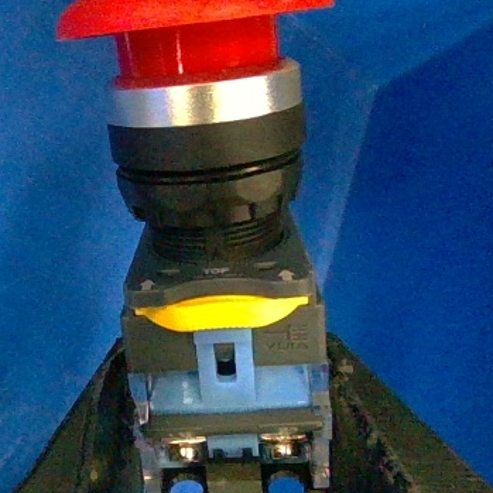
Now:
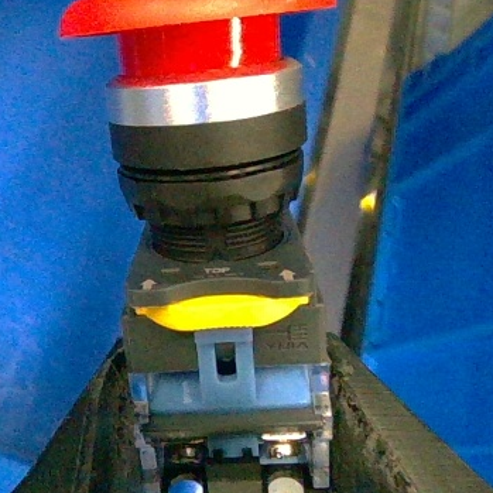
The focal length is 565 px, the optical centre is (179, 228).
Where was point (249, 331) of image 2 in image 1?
moved
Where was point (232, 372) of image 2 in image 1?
moved
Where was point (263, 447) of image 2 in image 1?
moved
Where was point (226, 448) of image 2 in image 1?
moved
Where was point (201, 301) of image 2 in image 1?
moved
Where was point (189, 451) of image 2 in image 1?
moved
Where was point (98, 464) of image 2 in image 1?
on the gripper
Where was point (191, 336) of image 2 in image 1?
moved
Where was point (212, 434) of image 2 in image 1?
moved
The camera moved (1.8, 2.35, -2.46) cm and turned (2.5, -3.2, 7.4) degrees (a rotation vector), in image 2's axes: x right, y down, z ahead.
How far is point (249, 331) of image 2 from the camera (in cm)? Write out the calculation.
Same point in image 1: it moved, so can't triangulate
Depth by eye ≈ 7.7 cm
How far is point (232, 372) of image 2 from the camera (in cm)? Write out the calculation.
Same point in image 1: it moved, so can't triangulate
Depth by eye ≈ 8.1 cm
